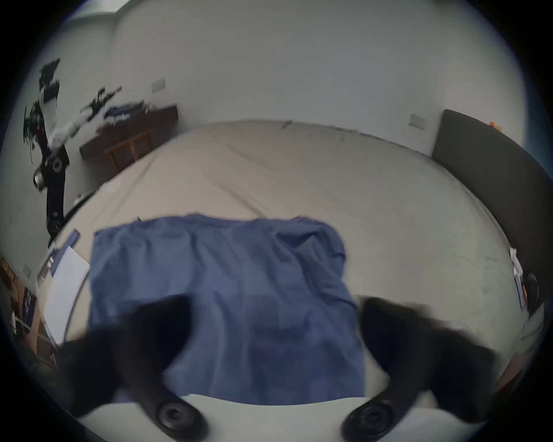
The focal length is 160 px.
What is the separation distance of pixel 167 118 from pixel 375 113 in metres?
1.66

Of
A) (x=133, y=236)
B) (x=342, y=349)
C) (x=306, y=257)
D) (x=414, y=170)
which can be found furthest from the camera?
(x=414, y=170)

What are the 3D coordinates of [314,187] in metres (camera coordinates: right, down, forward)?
(0.084, -0.078, 0.355)

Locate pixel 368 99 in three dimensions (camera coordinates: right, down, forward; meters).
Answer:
(0.664, -0.888, 0.842)

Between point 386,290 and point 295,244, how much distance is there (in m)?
0.14

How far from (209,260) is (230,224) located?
7.8 cm

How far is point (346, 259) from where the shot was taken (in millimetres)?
215

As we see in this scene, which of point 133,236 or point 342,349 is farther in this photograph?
point 133,236

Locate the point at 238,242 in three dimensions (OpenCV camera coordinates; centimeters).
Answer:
(-4.7, 2.6, 19.7)

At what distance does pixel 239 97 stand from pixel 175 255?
122.2 centimetres

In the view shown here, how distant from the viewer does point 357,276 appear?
195 mm

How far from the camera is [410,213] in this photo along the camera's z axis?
0.30 meters

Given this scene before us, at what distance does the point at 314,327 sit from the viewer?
0.432 feet

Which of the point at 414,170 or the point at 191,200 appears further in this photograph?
the point at 414,170

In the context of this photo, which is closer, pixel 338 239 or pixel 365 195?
pixel 338 239

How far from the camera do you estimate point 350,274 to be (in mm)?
197

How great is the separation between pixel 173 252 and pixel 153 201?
203mm

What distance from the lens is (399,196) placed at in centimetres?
35.8

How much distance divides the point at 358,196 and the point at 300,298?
0.927 feet

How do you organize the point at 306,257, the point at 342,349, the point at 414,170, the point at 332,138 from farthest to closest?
the point at 332,138, the point at 414,170, the point at 306,257, the point at 342,349

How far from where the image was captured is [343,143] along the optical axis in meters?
0.67

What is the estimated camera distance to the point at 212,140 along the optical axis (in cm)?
63.4

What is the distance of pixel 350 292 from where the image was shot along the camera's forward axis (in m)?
0.18
